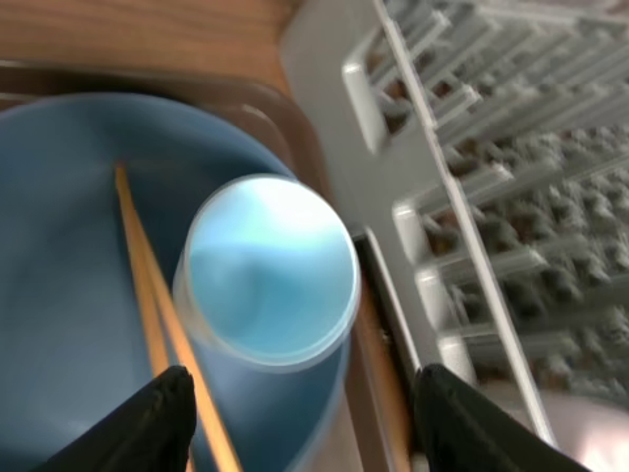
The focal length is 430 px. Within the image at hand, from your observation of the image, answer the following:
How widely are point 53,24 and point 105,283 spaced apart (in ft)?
0.525

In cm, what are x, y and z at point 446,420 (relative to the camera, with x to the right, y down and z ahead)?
(2.4, 3.4, 7.9)

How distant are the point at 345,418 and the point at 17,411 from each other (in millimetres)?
173

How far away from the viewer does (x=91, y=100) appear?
0.195 meters

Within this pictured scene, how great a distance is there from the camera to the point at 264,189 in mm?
180

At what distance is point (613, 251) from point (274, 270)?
384 millimetres

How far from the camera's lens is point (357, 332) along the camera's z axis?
274 millimetres

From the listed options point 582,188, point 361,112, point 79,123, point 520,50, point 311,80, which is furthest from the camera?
point 582,188

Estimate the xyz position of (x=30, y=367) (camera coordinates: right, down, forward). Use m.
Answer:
(-0.131, 0.061, 0.191)

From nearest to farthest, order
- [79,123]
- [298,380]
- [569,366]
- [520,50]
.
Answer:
[79,123] < [298,380] < [569,366] < [520,50]

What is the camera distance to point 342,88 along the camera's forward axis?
0.270 m

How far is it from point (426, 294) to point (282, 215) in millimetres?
103

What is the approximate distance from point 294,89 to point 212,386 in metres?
0.209

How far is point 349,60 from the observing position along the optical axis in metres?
0.263

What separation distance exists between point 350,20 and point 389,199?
111 millimetres

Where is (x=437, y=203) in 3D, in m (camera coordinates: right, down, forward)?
(0.067, -0.018, 0.236)

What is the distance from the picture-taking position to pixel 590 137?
0.465 m

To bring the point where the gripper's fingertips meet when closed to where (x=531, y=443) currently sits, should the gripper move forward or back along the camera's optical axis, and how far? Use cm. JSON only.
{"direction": "back", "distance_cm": 3.4}

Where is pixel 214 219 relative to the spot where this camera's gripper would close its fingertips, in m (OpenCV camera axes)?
(-0.037, -0.040, 0.075)

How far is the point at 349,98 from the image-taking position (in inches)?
10.45

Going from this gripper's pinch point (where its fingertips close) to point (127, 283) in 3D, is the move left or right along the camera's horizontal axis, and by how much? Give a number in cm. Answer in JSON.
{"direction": "left", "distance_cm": 9.5}

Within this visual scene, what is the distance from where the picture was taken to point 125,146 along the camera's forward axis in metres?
0.220

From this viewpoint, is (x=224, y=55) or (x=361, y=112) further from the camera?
(x=224, y=55)

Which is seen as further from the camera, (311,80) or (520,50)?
(520,50)

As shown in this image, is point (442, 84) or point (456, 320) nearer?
point (456, 320)

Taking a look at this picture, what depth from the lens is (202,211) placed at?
0.528ft

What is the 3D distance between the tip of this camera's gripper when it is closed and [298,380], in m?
0.136
